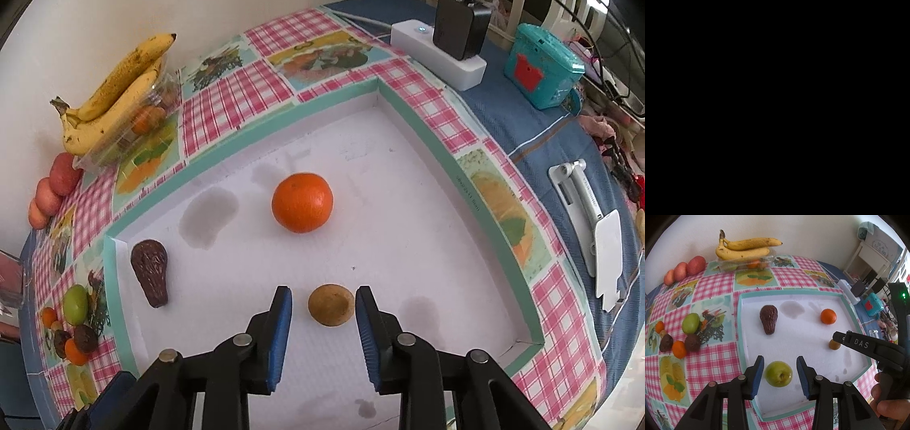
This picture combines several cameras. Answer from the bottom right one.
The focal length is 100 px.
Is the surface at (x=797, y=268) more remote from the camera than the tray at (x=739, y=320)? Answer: Yes.
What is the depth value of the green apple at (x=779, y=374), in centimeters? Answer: The green apple at (x=779, y=374) has a depth from the camera of 11.1 centimeters.
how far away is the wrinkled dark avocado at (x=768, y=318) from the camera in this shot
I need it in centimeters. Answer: The depth of the wrinkled dark avocado at (x=768, y=318) is 17.9 centimeters.
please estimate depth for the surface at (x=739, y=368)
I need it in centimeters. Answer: The surface at (x=739, y=368) sits 15.9 centimeters from the camera.
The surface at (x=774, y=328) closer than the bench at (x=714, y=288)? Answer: Yes.
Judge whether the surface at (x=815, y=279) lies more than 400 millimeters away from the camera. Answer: No.
